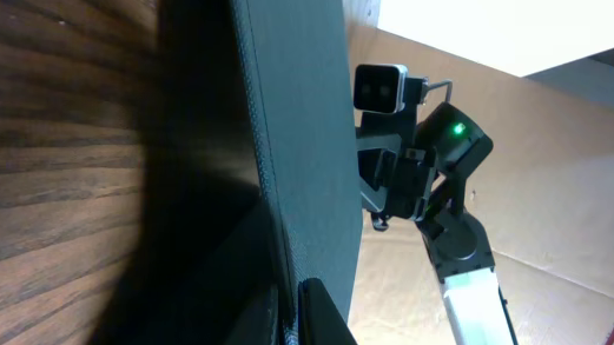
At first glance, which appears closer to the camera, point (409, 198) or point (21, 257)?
point (21, 257)

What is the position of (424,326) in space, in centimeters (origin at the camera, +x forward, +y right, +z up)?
(101.3, 30.5, -40.1)

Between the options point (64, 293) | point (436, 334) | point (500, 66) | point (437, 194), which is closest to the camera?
point (64, 293)

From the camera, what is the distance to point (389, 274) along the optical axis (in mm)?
1013

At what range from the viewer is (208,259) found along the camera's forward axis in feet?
0.71

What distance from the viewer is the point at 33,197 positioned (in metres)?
0.08

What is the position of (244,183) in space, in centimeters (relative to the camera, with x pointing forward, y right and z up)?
(24.3, -4.0, -0.7)

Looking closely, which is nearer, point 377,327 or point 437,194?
point 437,194

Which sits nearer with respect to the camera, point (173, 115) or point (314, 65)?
point (173, 115)

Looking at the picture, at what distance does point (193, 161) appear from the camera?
152 mm

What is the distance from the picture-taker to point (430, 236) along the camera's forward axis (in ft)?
1.25

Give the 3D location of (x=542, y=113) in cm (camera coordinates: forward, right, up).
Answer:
(91.3, 55.3, 13.9)

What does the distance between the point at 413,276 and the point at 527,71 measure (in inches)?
21.82

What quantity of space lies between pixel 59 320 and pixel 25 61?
74mm

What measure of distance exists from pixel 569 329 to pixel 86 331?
114.6cm

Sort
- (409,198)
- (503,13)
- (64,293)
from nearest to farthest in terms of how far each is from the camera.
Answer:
1. (64,293)
2. (409,198)
3. (503,13)

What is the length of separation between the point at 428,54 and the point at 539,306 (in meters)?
0.68

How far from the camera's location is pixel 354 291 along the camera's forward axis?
1.03 metres

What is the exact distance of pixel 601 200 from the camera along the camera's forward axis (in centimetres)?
91.6

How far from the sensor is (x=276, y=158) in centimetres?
9.5

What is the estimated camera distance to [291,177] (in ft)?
0.35

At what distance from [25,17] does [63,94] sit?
1.7 cm

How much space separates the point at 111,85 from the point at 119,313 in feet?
0.30
